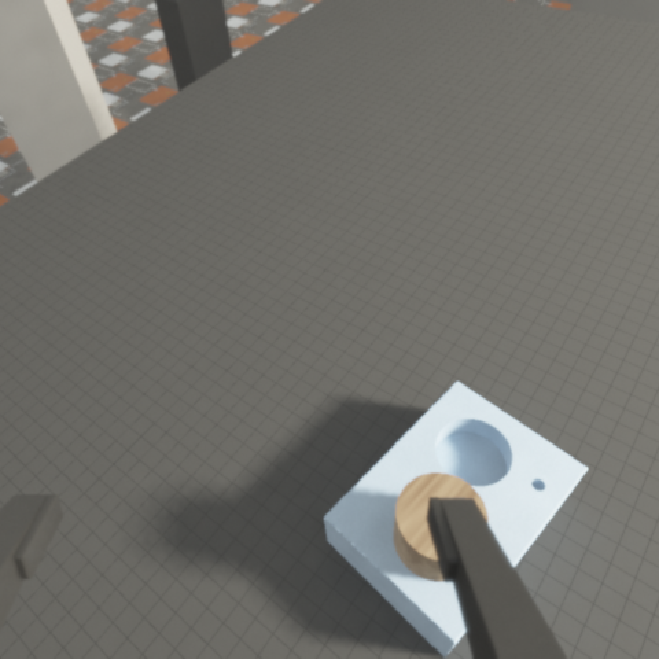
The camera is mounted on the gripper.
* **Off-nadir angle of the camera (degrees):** 39
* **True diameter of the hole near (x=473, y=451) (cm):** 2.9
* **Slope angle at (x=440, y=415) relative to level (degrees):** 0
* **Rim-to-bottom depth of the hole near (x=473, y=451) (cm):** 1.1
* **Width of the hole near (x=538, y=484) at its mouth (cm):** 0.5
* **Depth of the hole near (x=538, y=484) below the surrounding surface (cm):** 0.4
